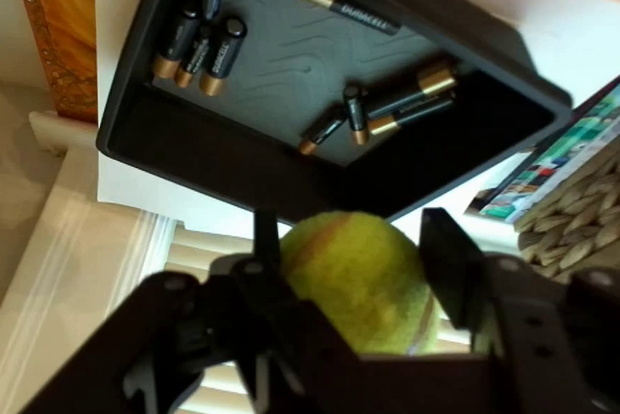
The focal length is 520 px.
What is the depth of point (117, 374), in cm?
9.0
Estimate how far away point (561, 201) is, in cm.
41.7
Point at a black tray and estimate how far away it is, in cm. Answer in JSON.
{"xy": [216, 143], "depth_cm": 31.6}
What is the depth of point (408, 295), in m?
0.148
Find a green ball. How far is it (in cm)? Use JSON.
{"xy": [350, 261], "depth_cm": 14.8}
